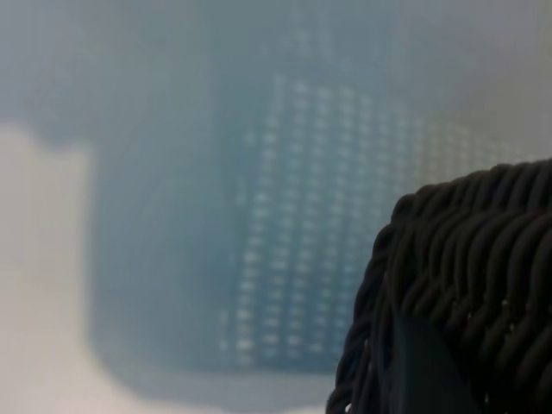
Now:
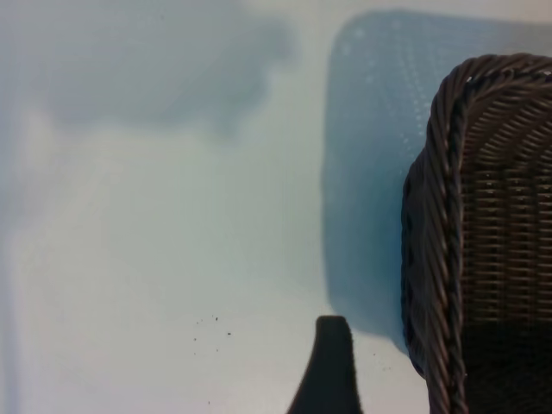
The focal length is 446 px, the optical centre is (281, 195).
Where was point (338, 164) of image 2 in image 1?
[298, 200]
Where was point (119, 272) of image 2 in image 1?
out of view
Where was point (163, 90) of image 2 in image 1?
[64, 28]
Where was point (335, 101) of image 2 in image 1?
[313, 115]
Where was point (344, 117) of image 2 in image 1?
[319, 140]
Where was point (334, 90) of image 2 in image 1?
[314, 99]
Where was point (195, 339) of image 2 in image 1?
out of view
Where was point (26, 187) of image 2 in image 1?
out of view
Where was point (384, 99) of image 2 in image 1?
[368, 128]
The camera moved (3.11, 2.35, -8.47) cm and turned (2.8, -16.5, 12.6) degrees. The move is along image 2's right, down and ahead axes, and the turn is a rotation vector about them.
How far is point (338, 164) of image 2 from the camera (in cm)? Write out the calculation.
Same point in image 1: (298, 200)
Lens distortion: small
Without the rotation = (298, 200) rotated by (-2.8, 16.5, -12.6) degrees = (434, 204)
Disparity in x = 434 − 338 = 96 px
Pixels from centre = 434 − 281 = 153 px
Depth = (focal length × move right − pixels from centre × move ahead) / disparity = (446 × 3.11 − 153 × (-8.47)) / 96 = (1387.06 − (-1295.91)) / 96 = 2682.97 / 96 = 27.9 cm
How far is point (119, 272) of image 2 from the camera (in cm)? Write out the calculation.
Same point in image 1: out of view, so can't triangulate
Estimated depth ≈ 24.8 cm
